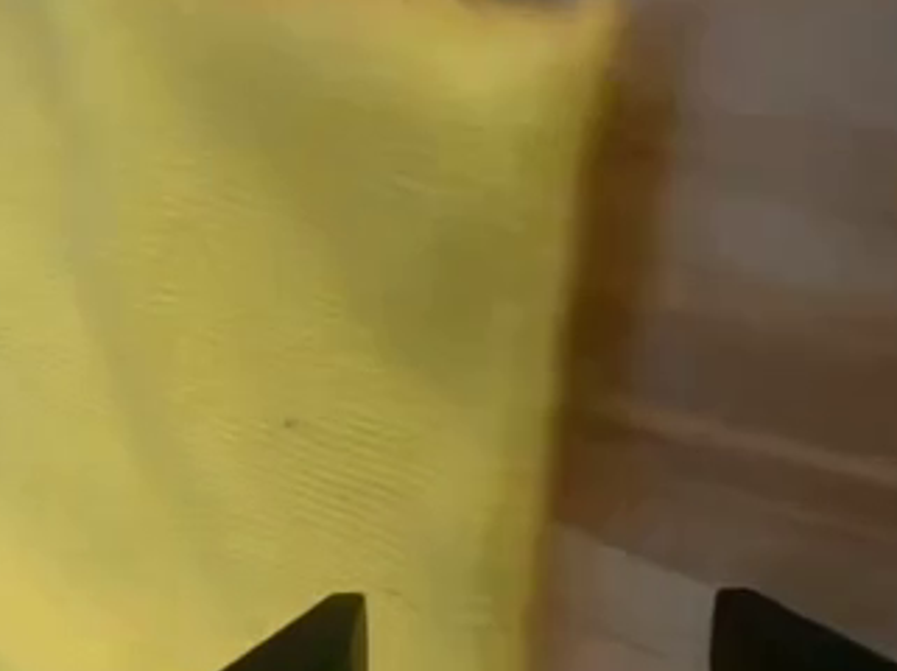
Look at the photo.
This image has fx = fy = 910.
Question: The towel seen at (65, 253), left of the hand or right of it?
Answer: left

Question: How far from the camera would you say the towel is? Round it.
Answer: 6 in

